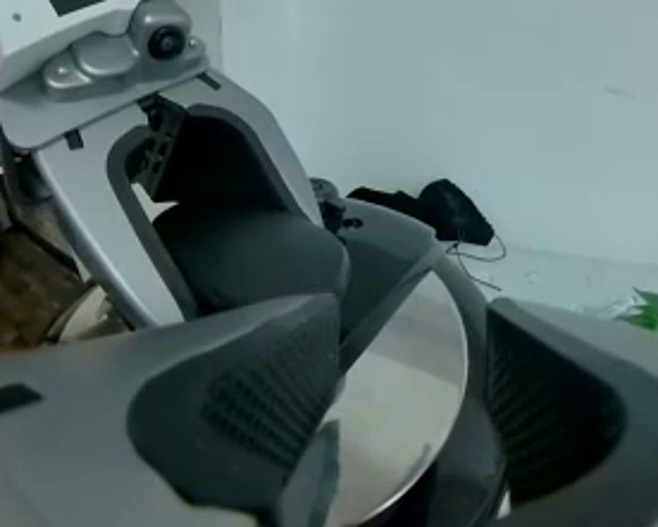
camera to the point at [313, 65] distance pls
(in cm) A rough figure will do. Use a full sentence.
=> The z-distance from the camera to the point at [313, 65] is 60 cm.
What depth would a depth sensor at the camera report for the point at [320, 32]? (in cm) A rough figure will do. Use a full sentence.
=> From the lens, the point at [320, 32] is about 55 cm away.
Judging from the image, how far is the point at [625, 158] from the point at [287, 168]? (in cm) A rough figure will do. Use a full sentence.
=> distance from the point at [625, 158] to the point at [287, 168] is roughly 57 cm
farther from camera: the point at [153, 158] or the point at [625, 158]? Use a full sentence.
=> Of the point at [153, 158] and the point at [625, 158], the more remote from the camera is the point at [625, 158].
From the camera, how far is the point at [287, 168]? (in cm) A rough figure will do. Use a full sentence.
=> From where the picture was taken, the point at [287, 168] is about 18 cm away.
